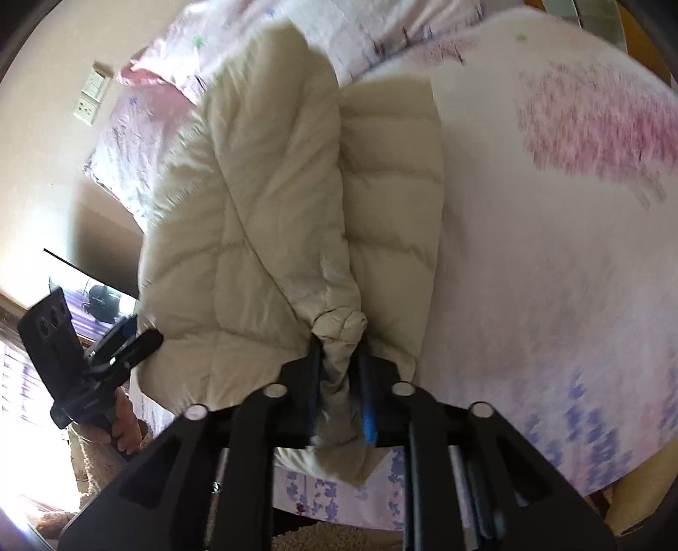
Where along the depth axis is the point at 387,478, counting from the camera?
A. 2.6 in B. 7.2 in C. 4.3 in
C. 4.3 in
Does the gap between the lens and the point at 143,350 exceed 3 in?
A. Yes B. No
A. Yes
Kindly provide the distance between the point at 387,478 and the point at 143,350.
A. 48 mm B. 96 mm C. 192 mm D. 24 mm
C. 192 mm
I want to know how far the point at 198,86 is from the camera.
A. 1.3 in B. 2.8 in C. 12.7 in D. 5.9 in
C. 12.7 in
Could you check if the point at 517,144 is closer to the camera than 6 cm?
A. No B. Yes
A. No
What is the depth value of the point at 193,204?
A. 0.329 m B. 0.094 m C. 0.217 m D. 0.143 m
D. 0.143 m
